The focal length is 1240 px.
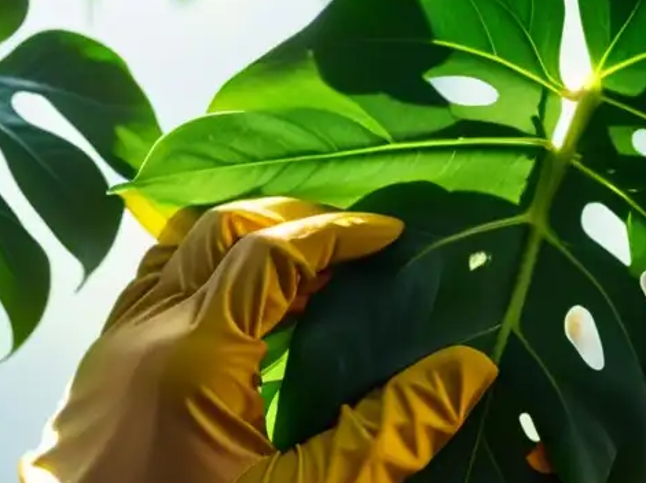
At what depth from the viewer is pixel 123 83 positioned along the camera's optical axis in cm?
68

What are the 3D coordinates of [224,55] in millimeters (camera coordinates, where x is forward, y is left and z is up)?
(1064, 82, 156)

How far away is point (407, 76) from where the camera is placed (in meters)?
0.55

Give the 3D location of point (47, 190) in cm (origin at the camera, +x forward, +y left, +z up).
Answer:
(69, 15, 3)

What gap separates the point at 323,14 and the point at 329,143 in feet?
0.21

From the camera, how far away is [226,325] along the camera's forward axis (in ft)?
1.82

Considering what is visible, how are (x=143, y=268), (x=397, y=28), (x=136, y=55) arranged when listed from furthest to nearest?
(x=136, y=55) > (x=143, y=268) > (x=397, y=28)

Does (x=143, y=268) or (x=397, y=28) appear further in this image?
(x=143, y=268)

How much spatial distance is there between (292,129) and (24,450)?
68cm

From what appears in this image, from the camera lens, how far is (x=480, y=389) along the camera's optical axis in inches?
21.0

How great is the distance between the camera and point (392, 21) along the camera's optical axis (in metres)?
0.53

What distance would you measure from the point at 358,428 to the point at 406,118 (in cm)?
15

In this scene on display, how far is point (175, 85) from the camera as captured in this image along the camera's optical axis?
1074mm

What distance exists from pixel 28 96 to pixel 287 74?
23 cm

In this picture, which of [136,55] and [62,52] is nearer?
[62,52]

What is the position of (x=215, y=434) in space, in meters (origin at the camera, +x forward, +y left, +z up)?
(0.55, 0.05, -0.09)

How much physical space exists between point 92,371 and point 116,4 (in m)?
0.54

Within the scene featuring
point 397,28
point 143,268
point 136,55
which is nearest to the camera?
point 397,28

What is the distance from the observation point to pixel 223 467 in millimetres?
545

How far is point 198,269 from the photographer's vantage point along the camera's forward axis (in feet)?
1.97

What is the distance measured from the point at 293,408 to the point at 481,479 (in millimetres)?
87

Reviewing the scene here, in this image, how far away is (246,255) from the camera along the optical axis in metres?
0.55
